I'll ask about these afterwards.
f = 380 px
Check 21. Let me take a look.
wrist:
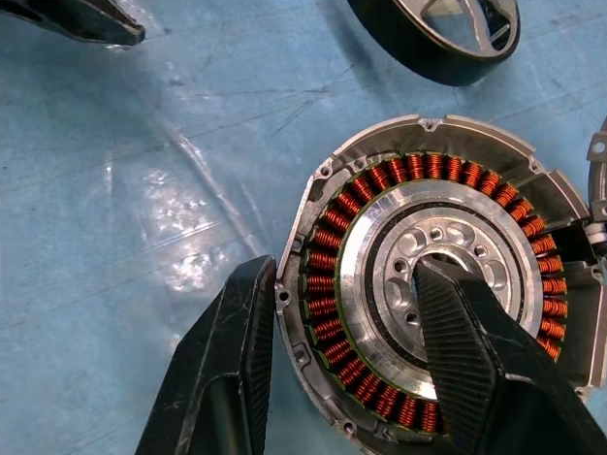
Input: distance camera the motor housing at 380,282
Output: ~106 millimeters
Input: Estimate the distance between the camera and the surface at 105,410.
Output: ~109 millimeters
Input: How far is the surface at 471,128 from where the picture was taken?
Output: ~119 millimeters
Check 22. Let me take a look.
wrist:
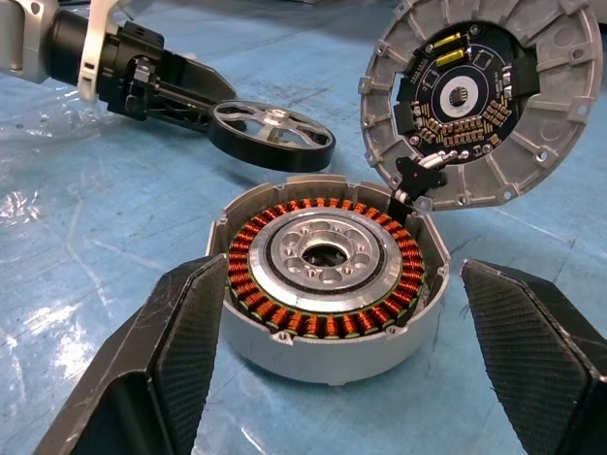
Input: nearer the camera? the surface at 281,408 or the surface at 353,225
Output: the surface at 281,408
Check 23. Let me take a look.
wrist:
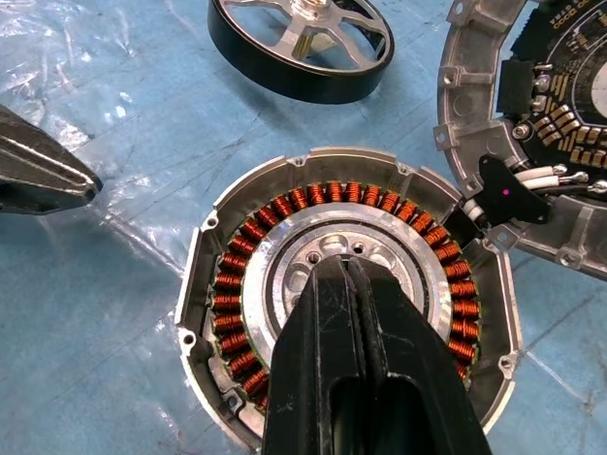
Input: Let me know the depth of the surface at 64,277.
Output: ~139 millimeters
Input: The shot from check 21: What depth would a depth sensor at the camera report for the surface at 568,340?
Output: ~116 millimeters
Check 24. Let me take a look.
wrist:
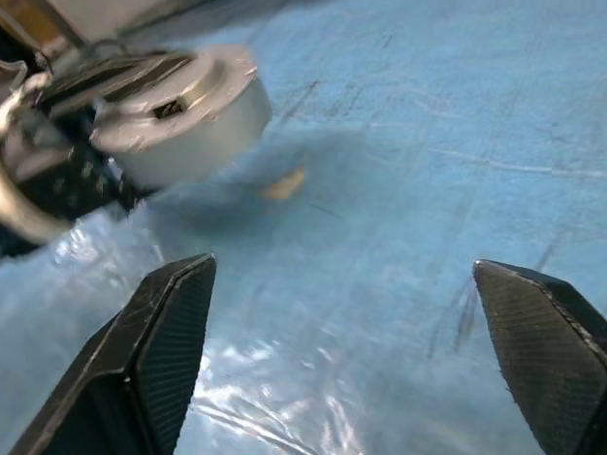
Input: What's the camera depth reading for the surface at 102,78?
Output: ~176 millimeters
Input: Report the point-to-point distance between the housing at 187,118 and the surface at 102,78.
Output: ~56 millimeters
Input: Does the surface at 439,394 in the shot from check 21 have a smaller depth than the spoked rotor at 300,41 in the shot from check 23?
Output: yes
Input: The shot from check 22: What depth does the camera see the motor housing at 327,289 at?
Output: ~136 millimeters
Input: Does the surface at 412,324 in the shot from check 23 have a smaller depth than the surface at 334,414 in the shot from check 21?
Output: yes
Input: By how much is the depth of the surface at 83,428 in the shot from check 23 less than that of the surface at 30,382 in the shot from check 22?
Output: 23 millimeters
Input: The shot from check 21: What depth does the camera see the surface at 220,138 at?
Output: ~137 millimeters
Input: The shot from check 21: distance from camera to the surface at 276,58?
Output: ~151 millimeters
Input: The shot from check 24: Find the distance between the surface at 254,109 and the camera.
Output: ~171 millimeters
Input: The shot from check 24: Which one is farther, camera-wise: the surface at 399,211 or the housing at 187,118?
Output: the surface at 399,211
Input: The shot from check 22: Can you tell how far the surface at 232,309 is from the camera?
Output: ~121 millimeters
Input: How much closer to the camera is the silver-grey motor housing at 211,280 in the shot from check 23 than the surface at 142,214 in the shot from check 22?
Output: 104 millimeters
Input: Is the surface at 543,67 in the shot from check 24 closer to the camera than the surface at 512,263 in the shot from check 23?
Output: no
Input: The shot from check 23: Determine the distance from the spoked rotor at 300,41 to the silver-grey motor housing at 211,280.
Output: ~105 millimeters
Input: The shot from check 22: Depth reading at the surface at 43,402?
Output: ~134 millimeters
